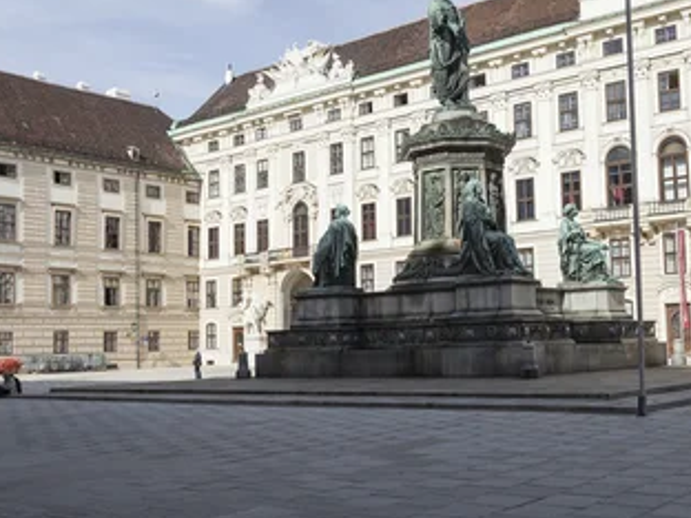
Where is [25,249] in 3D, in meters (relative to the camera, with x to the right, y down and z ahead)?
(-17.30, -0.53, 51.25)

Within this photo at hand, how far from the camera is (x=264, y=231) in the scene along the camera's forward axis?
57.9 m

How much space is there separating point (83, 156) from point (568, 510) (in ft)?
169

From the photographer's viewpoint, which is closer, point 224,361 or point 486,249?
point 486,249

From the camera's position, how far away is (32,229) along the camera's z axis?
51720 mm

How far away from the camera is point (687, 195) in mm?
40736

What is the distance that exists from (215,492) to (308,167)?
158 feet

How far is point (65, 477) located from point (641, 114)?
38.2 metres

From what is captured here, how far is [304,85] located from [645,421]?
153ft

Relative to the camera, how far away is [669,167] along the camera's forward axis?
137ft

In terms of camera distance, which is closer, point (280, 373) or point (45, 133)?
point (280, 373)

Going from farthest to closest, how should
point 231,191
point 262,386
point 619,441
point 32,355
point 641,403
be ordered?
point 231,191 > point 32,355 > point 262,386 > point 641,403 > point 619,441

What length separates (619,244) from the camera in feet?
139

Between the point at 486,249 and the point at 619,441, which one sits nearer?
the point at 619,441

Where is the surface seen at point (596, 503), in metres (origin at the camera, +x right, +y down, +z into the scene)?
(1.94, 1.89, 6.87)

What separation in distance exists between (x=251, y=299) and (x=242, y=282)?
375cm

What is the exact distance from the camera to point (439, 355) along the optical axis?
67.7 feet

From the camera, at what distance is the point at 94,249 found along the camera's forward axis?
54.6 metres

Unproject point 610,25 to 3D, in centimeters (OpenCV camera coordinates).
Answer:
(1280, -1130, 4333)

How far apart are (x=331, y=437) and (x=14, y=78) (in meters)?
50.8

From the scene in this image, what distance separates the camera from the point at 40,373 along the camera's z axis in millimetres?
49161

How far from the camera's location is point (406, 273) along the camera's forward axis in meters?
22.8

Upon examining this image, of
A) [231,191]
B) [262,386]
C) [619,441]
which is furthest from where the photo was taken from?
[231,191]
